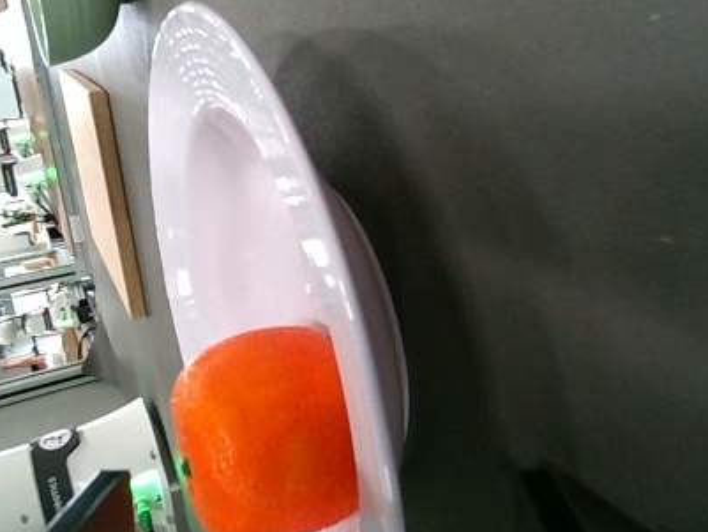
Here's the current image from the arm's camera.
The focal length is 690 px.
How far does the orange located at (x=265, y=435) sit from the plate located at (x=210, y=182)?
Around 0.115 m.

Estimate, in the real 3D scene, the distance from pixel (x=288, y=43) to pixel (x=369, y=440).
Around 0.143 m.

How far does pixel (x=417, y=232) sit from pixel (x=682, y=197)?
Around 0.079 m.

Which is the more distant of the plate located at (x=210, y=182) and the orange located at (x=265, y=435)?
The plate.

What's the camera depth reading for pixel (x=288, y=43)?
Around 0.223 m.

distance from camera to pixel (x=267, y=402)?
Around 0.185 m.

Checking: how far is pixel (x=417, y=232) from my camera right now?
Around 0.174 m.

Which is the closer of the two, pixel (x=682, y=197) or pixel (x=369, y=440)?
Pixel (x=682, y=197).

